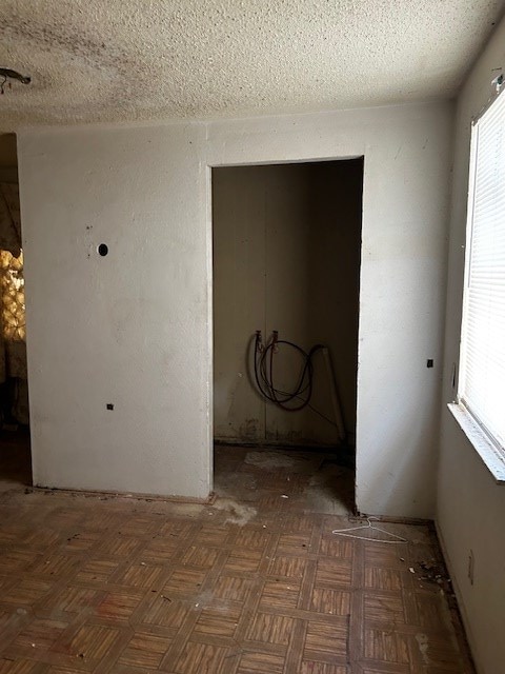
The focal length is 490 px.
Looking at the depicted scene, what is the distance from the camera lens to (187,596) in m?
2.35

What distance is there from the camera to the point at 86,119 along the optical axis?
310 centimetres

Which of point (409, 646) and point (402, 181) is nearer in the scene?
point (409, 646)

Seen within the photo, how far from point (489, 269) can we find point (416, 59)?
102 centimetres

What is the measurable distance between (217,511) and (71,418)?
1.23 meters

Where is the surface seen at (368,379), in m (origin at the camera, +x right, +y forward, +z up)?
(0.72, 3.04, -0.26)

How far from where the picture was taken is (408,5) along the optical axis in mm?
1749

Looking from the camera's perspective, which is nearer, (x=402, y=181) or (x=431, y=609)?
(x=431, y=609)

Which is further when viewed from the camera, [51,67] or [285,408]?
[285,408]

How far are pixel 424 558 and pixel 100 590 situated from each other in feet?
5.54

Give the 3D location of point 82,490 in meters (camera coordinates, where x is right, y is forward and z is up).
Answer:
(-1.22, 3.52, -1.09)

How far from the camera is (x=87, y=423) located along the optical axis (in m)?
3.47

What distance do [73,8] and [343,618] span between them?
2682 mm

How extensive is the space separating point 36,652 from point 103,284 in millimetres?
2129

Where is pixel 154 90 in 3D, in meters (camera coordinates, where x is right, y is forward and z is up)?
(-0.52, 2.58, 1.29)

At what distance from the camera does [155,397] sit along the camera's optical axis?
11.0 feet

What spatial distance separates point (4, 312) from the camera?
479cm

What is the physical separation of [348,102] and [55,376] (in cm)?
261

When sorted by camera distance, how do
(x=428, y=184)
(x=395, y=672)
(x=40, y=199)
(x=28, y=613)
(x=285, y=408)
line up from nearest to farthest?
(x=395, y=672) → (x=28, y=613) → (x=428, y=184) → (x=40, y=199) → (x=285, y=408)

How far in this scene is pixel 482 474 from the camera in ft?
6.26

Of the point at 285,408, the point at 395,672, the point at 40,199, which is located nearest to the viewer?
the point at 395,672

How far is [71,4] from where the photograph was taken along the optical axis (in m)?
1.74

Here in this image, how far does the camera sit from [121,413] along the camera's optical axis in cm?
342
